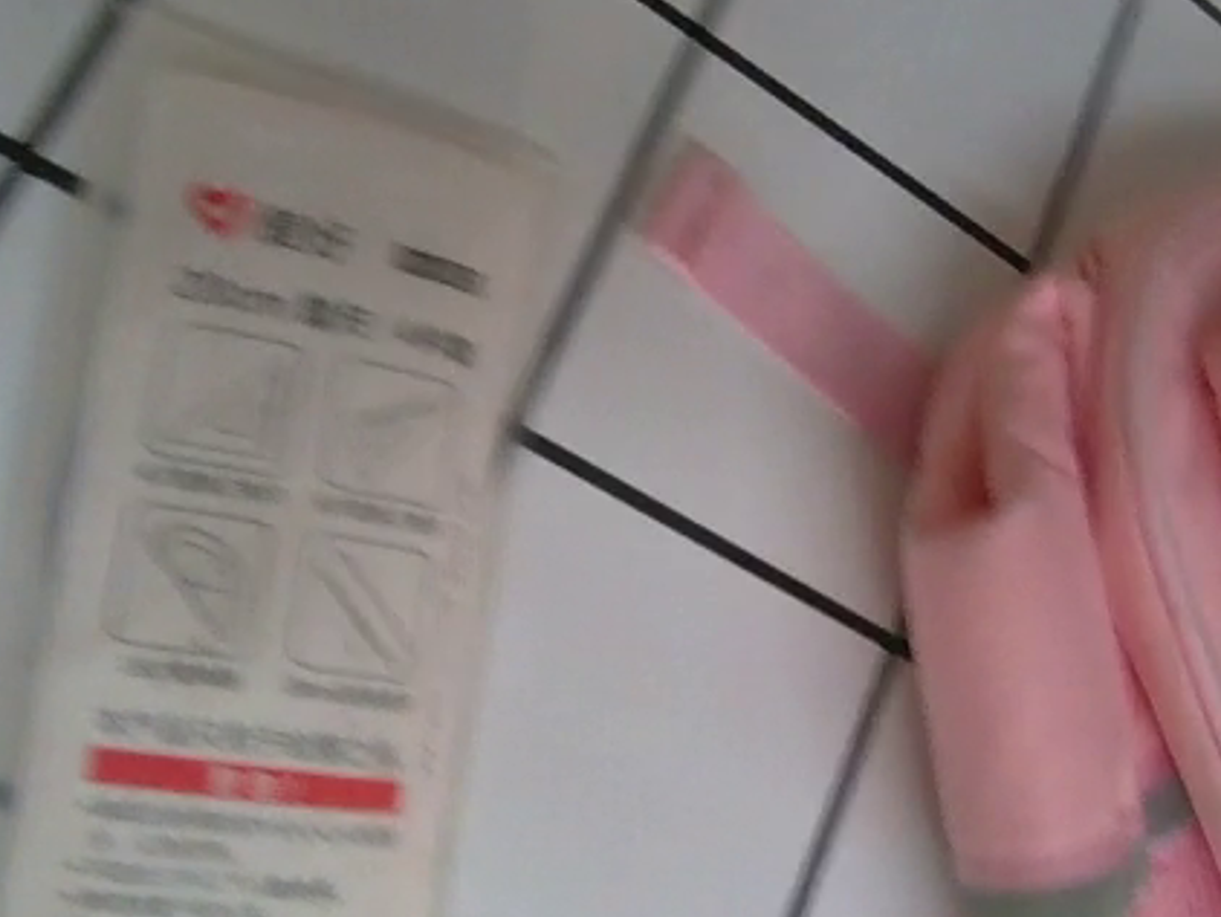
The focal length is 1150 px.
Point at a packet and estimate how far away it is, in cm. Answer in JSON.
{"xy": [276, 629], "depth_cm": 20.9}
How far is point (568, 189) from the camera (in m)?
0.23
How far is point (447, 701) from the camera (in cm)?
21.9
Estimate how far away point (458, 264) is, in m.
0.23
